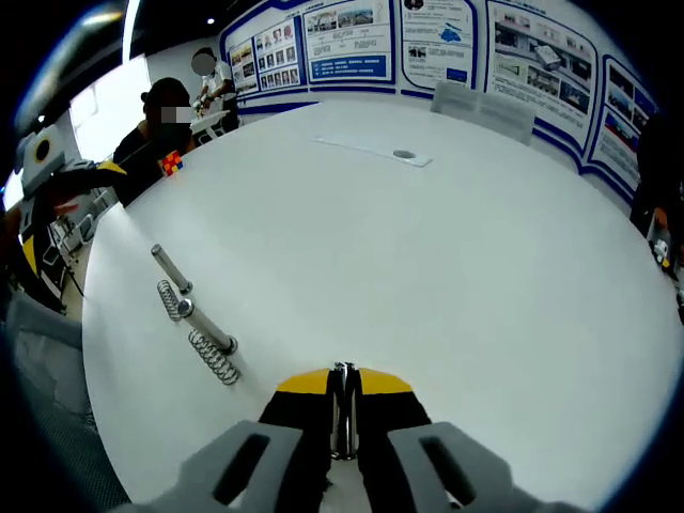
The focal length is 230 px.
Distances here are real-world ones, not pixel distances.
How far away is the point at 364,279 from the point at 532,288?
16.7 cm

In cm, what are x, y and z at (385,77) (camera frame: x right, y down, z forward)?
(37.9, -180.7, 159.5)

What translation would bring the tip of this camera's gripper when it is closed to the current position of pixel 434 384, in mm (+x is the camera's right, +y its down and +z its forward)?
(53, 15, -2)

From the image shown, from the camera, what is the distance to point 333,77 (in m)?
1.888

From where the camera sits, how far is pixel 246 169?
1.180 feet

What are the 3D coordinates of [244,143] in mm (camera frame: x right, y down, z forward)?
(-270, -322, 494)

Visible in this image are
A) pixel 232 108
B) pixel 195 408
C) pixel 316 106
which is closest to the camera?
pixel 195 408

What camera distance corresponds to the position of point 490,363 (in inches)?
4.95

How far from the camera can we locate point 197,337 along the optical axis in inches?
5.81

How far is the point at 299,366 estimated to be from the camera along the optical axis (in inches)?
5.40

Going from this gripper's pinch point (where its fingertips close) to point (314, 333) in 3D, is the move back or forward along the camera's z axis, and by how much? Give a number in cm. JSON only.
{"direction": "forward", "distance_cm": 2.8}

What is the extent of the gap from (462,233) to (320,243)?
148 millimetres

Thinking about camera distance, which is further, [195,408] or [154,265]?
[154,265]

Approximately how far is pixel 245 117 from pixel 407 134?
14.156ft

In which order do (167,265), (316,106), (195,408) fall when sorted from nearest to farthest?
(195,408) < (167,265) < (316,106)

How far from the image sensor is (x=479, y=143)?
1.465ft

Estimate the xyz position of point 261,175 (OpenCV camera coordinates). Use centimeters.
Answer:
(-13.8, -14.6, 33.1)

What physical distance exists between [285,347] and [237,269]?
95 mm

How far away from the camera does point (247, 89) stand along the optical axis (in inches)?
108.19

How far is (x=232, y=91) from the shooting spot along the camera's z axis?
5.727ft

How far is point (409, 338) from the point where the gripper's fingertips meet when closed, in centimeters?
4.7

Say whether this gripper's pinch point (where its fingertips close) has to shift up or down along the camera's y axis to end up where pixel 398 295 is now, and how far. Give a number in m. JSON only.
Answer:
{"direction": "up", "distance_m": 0.038}

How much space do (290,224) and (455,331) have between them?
0.623ft

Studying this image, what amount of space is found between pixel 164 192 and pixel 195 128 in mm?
1780

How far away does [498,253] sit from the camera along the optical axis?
0.194m

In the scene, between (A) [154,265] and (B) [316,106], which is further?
(B) [316,106]

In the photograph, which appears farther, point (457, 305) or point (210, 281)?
point (210, 281)
